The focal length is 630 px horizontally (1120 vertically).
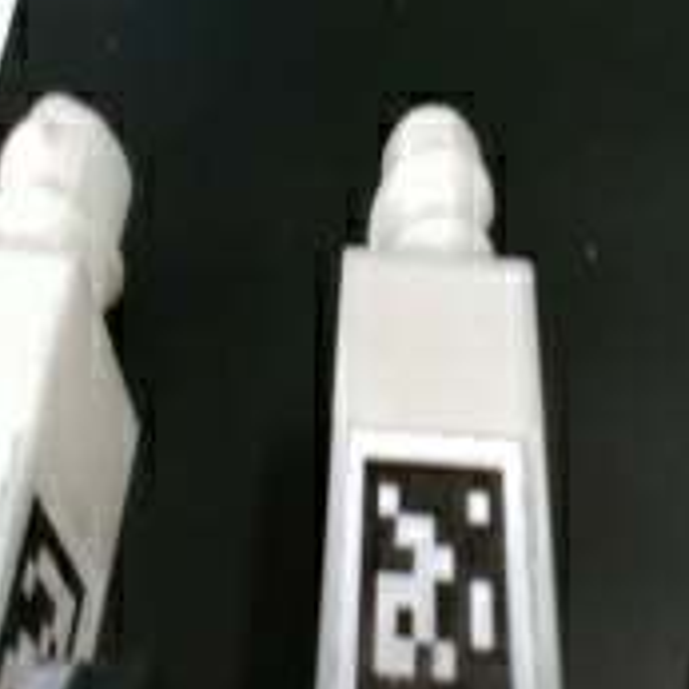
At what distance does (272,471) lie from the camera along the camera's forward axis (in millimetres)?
120

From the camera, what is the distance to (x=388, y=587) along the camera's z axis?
80mm

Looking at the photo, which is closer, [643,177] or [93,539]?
[93,539]

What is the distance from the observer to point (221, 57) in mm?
160

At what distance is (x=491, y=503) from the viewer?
83 millimetres

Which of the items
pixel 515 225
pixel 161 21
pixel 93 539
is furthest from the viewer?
pixel 161 21

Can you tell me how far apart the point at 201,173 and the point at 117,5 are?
0.04 metres

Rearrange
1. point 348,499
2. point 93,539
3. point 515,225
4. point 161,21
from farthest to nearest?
point 161,21, point 515,225, point 93,539, point 348,499

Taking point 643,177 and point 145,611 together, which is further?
point 643,177

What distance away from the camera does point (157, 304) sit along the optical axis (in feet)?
0.44

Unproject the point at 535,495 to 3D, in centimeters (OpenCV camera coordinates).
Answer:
(2.6, 1.1, 8.3)

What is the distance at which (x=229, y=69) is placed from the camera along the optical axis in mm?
158

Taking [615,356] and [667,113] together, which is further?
[667,113]

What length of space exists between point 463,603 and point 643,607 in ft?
0.16

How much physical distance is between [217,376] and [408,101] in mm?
60

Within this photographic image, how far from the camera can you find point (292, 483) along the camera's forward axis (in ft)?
0.39

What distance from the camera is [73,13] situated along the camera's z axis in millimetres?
167

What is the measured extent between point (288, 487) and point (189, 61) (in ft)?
0.24

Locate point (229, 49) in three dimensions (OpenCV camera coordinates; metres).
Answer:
(-0.029, -0.041, 0.161)

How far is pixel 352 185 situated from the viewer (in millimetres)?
144

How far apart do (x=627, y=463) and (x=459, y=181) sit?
0.148 ft

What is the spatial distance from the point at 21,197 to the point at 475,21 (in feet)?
0.35

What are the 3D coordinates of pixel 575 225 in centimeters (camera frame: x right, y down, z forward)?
(5.1, -1.5, 13.7)
